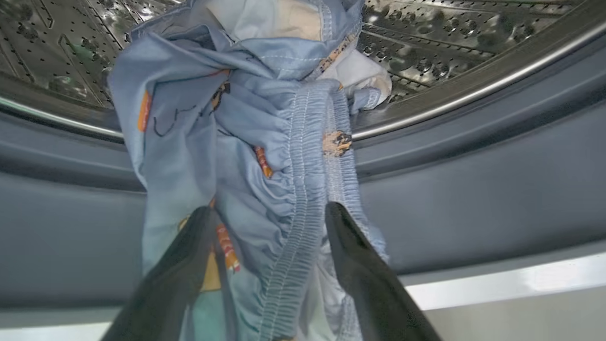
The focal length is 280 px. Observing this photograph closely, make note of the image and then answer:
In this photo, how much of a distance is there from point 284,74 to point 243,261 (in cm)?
9.0

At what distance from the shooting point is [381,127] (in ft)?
0.56

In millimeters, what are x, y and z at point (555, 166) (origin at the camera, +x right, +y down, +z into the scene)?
(102, -2, 118)

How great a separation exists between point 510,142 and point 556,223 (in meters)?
0.04

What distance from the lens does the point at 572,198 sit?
0.366 ft

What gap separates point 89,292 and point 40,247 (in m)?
0.02

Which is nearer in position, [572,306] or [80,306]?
[80,306]

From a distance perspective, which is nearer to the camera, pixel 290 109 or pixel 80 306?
pixel 80 306

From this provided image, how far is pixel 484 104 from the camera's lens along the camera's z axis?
0.479 feet

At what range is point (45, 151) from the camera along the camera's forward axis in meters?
0.11

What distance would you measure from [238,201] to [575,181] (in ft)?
0.43

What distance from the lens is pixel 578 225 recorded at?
109 mm

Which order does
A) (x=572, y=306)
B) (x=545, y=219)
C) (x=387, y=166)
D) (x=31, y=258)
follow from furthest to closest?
(x=572, y=306) → (x=387, y=166) → (x=545, y=219) → (x=31, y=258)

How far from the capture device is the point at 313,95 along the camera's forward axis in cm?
13.5

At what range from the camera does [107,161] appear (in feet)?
0.43

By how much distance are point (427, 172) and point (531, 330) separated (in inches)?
16.46

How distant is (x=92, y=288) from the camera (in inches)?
3.80

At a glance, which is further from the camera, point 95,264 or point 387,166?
point 387,166

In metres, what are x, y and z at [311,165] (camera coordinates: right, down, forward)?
(0.003, -0.002, 0.125)

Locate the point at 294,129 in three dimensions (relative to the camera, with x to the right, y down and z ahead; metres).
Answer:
(-0.004, -0.019, 0.128)

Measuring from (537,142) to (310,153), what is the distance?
0.317ft

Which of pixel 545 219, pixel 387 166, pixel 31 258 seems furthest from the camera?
pixel 387 166

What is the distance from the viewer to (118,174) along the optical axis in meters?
0.13
